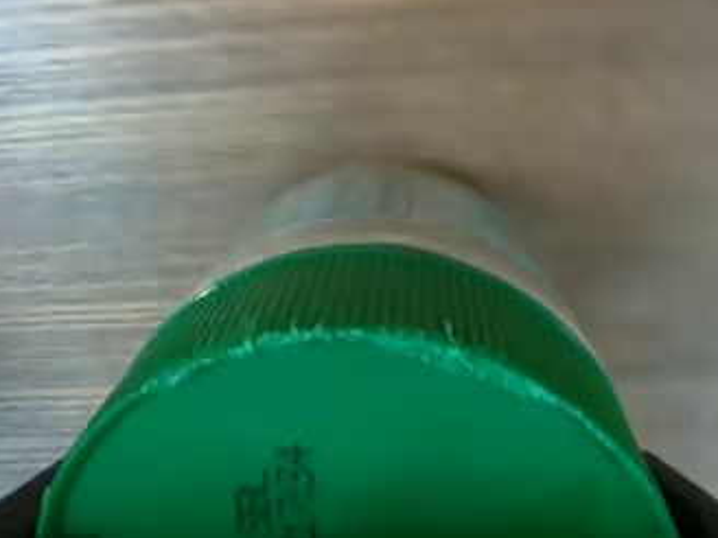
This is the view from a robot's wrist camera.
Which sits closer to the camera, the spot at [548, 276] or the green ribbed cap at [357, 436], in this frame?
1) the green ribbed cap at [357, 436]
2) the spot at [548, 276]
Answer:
1
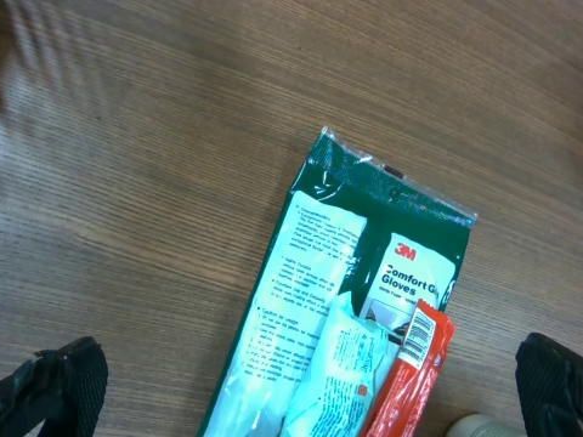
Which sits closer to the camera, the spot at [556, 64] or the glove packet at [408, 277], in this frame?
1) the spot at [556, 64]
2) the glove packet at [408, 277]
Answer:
2
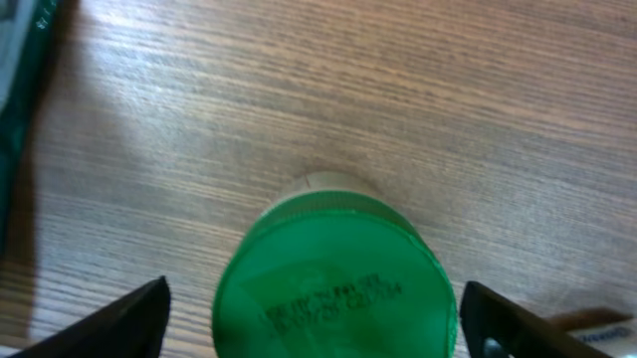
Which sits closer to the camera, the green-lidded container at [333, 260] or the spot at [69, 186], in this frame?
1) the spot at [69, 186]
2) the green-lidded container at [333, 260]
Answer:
2
